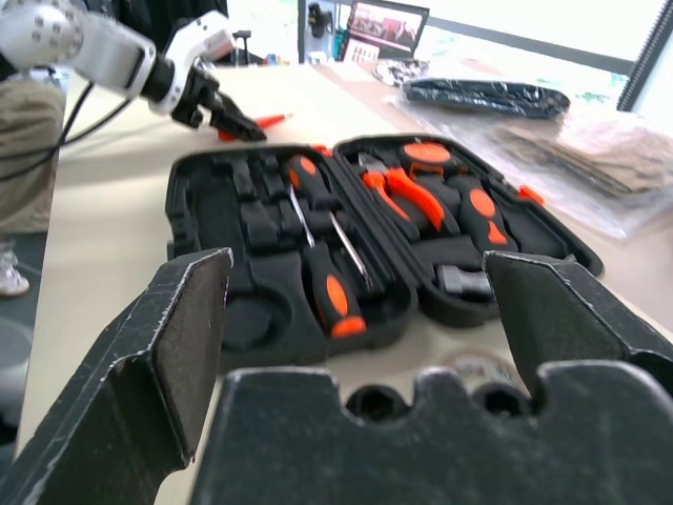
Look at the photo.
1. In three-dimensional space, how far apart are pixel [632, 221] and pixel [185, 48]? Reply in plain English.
Between pixel [632, 221] and pixel [185, 48], the distance is 472 mm.
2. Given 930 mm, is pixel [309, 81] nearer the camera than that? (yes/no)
yes
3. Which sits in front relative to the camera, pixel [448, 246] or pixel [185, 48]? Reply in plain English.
When pixel [448, 246] and pixel [185, 48] are compared by distance to the camera, the closer is pixel [448, 246].
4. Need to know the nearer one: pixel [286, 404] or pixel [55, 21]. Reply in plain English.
Comparing pixel [286, 404] with pixel [55, 21], the nearer to the camera is pixel [286, 404].
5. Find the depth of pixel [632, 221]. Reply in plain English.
The camera depth at pixel [632, 221] is 402 mm.
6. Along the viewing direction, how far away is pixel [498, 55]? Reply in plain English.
The camera depth at pixel [498, 55] is 1058 mm.
